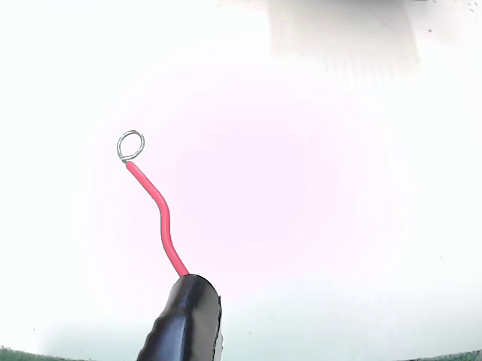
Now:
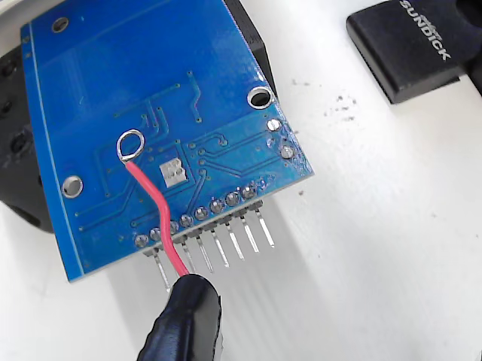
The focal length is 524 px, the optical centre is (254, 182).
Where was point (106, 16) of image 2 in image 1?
out of view
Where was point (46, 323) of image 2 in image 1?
[215, 41]
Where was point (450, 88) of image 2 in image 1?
out of view
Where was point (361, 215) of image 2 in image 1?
[470, 63]
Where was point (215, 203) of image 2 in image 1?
out of view
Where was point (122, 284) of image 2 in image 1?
[295, 35]
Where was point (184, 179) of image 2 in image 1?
out of view
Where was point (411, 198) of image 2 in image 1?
out of view
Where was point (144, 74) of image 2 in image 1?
out of view
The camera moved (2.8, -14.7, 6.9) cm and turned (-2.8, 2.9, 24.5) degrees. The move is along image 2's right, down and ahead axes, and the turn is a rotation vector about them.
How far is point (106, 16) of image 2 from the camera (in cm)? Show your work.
Same point in image 1: out of view, so can't triangulate
Depth ≈ 19.4 cm
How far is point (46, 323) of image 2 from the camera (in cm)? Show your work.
Same point in image 1: (215, 41)
Lens distortion: too large to triangulate
Depth ≈ 22.5 cm
